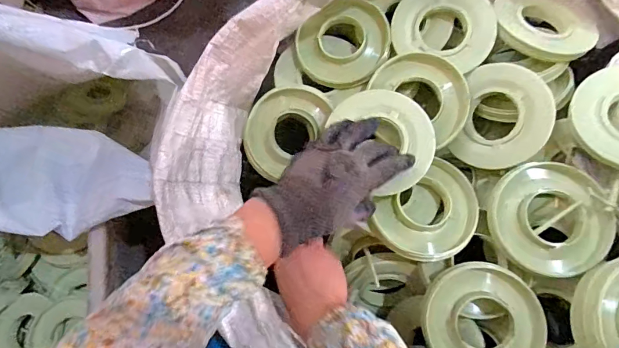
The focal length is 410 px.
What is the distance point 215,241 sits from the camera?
33.1cm

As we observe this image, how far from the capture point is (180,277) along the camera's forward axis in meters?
0.314

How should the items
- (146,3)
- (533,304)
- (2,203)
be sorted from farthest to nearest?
1. (146,3)
2. (2,203)
3. (533,304)

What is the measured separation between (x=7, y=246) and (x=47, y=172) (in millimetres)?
343

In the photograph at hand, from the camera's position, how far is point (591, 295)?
1.445 feet

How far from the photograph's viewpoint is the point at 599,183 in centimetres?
51.7

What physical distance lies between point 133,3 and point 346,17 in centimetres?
82.9

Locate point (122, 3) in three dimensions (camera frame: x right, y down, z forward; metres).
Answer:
(-0.532, -0.484, 1.102)

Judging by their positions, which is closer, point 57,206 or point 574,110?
point 574,110

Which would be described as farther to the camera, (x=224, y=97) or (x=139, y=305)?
(x=224, y=97)

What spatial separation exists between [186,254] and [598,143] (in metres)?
0.469

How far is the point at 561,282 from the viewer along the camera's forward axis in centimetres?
50.7

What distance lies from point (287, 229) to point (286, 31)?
31.4cm

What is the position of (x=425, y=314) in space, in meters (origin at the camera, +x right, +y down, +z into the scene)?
(0.133, 0.160, 0.483)

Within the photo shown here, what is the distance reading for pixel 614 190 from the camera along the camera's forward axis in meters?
0.485

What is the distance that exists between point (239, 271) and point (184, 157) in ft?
0.770

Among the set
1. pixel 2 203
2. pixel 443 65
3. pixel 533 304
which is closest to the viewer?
pixel 533 304

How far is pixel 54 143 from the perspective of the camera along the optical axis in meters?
0.671

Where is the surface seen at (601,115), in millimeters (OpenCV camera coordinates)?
(347, -70, 494)

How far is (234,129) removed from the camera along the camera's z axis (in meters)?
0.562

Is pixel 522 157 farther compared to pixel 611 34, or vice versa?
pixel 611 34

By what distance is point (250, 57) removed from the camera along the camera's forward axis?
49.3 centimetres

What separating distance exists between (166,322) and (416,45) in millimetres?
446
